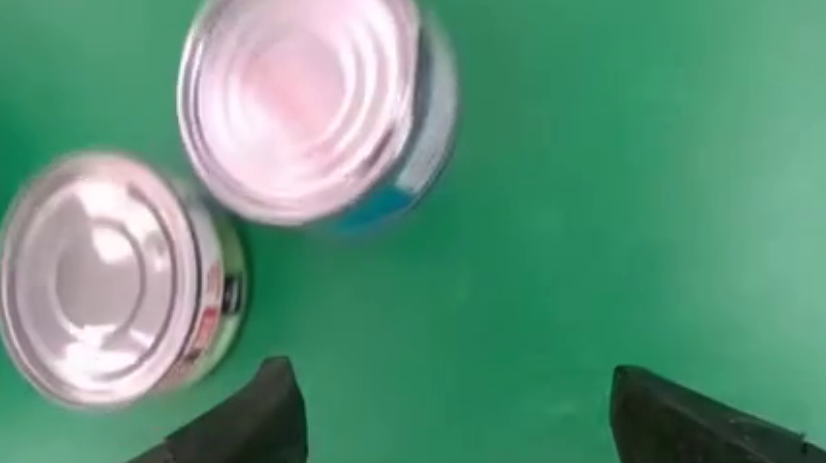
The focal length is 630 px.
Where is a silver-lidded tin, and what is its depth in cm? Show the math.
Pixel: (315, 92)
Edge pixels: (181, 70), (455, 97)
Size in the image = sqrt((455 - 181)**2 + (97 - 70)**2) = 275 px
Physical size ~ 8.5 cm
Depth = focal length * physical size / size in the image = 630 * 8.5 / 275 = 19.5 cm
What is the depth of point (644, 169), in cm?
18.0
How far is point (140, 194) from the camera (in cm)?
20.1
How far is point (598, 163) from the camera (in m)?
0.18
